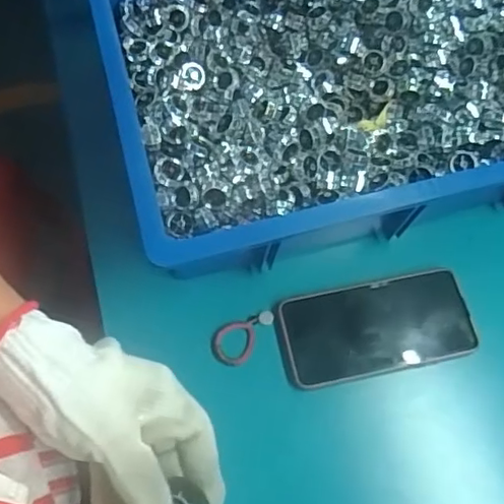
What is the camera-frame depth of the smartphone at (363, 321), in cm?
52.1
